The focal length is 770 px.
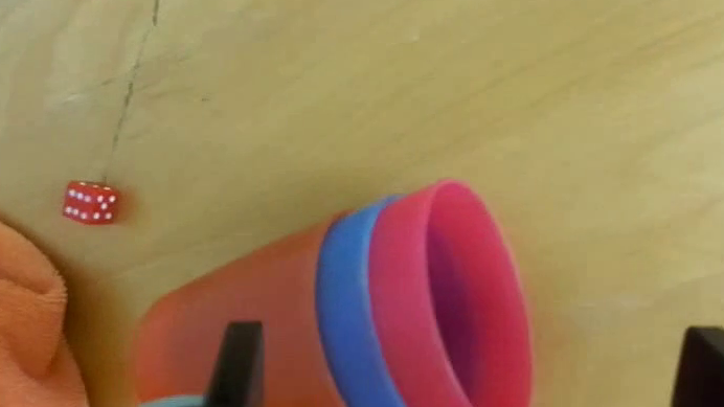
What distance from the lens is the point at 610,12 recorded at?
25.3 centimetres

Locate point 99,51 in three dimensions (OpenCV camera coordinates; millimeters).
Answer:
(-111, -64, 325)

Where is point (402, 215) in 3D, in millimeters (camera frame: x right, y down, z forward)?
(11, 3, 211)

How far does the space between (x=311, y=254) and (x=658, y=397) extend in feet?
0.402

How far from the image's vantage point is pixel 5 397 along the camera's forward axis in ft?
0.962

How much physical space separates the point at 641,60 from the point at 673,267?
2.58 inches

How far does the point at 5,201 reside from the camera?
345mm

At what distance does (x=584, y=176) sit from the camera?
0.255m

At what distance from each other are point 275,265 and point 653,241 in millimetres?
120

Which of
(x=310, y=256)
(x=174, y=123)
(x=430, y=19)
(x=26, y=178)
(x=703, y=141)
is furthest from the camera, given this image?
(x=26, y=178)

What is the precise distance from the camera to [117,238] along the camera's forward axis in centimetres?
32.3

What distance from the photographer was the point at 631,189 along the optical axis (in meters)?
0.250

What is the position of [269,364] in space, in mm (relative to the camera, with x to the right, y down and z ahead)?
(-27, 46, 217)

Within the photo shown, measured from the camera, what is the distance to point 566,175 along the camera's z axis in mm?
257

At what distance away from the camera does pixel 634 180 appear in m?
0.250

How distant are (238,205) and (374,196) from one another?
57 millimetres

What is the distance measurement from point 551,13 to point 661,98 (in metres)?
0.045

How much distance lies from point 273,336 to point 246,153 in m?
0.104

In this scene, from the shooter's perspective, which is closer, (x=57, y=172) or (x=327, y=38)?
(x=327, y=38)

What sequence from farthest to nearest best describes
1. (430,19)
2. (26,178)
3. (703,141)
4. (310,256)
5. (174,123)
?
(26,178) → (174,123) → (430,19) → (703,141) → (310,256)

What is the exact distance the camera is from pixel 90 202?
1.013 feet

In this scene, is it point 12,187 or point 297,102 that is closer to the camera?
point 297,102

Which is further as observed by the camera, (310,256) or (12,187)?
(12,187)
